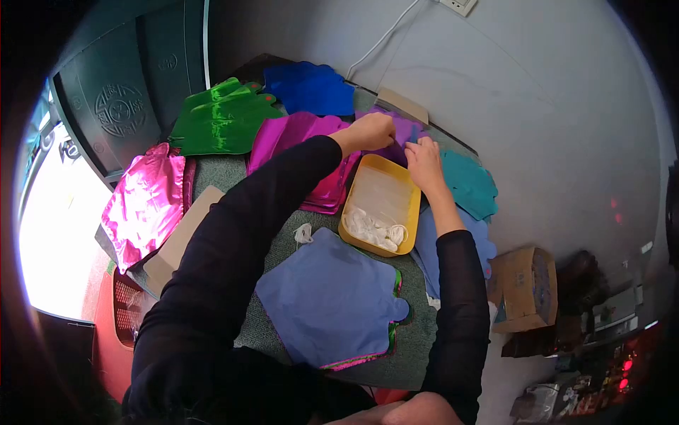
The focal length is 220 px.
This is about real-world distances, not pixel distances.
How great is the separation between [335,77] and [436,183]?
1.556 feet

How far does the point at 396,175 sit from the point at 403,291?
231mm

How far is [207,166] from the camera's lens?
14.32 inches

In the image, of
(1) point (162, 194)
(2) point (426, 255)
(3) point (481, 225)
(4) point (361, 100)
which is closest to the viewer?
(1) point (162, 194)

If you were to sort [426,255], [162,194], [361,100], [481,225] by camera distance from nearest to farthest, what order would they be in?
[162,194]
[426,255]
[481,225]
[361,100]

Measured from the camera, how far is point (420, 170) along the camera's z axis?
1.234 feet

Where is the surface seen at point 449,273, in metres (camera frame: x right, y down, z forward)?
(0.152, 0.090, 0.307)

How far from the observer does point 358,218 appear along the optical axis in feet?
1.27

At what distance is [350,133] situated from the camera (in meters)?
0.34

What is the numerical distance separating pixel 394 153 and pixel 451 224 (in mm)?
238

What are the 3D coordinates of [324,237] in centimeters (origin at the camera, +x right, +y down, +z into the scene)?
(-4.9, 3.9, 38.5)

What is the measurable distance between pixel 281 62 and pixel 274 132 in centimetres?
38.3

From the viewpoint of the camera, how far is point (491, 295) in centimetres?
116.1

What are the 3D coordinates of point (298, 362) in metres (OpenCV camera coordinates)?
(-0.083, 0.230, 0.278)

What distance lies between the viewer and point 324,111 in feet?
1.81

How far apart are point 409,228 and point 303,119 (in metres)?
0.33

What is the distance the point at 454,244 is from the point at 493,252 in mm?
242

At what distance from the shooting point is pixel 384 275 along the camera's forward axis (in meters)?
0.39

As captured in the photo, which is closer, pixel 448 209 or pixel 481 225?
pixel 448 209

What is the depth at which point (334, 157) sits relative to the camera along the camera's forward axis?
1.022ft

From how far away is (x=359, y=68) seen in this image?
23.98 inches

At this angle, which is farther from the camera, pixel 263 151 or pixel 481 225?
pixel 481 225

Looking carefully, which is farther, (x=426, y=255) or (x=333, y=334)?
(x=426, y=255)
